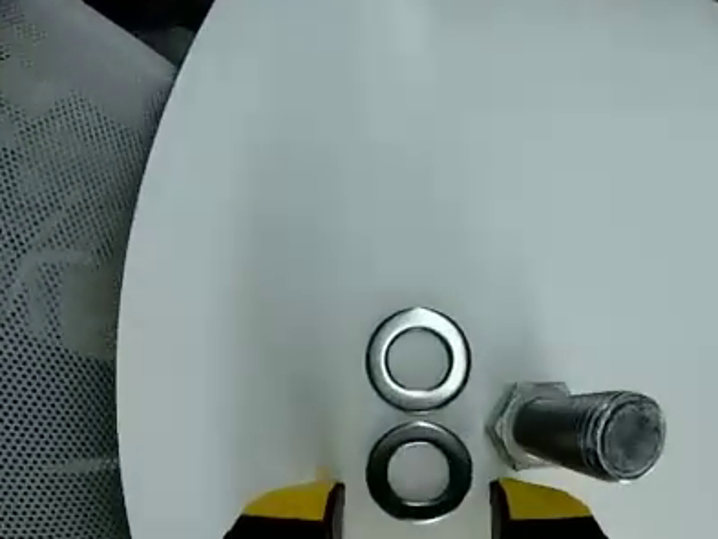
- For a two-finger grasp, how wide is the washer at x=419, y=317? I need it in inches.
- Approx. 1.4 in.
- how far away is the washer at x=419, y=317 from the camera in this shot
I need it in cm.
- Approx. 14.0 cm.
